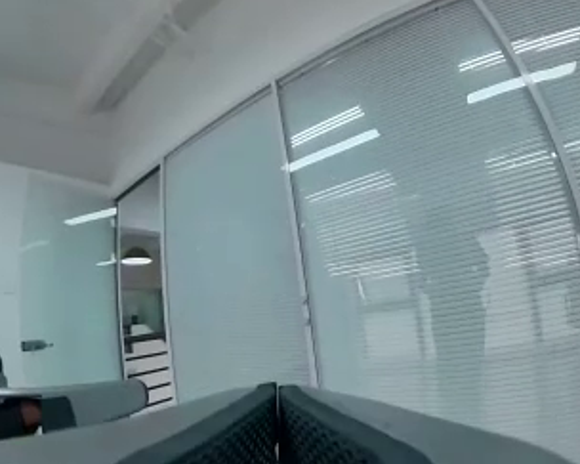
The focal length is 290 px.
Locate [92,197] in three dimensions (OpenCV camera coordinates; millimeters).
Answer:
(-1809, -326, 2312)

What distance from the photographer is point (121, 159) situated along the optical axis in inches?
98.92

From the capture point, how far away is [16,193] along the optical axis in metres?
1.734

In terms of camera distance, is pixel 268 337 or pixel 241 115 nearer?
pixel 268 337

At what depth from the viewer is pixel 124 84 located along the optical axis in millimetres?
2532

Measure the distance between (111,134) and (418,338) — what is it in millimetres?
3312

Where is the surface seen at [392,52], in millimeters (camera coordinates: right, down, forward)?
(451, -783, 1120)

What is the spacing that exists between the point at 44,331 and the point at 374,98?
2586mm

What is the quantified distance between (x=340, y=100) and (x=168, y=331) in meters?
1.735

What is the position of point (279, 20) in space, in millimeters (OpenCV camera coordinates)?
(-51, -1292, 1537)

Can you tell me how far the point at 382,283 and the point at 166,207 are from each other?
5.133 feet

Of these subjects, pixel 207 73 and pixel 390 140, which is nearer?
pixel 390 140

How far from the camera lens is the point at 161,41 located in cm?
212.0

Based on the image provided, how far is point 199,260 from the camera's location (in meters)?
1.672

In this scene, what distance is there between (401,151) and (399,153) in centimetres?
1.0

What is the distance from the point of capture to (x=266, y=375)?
50.60 inches

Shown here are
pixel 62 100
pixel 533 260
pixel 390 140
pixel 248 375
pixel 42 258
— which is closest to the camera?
pixel 533 260

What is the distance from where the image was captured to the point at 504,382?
2.475 ft

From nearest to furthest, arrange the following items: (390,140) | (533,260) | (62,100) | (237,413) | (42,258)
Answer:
(237,413)
(533,260)
(390,140)
(42,258)
(62,100)

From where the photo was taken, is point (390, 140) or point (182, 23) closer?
point (390, 140)

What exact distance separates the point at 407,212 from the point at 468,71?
23.78 inches

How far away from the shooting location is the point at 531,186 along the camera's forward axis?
792 mm

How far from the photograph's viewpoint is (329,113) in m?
1.267
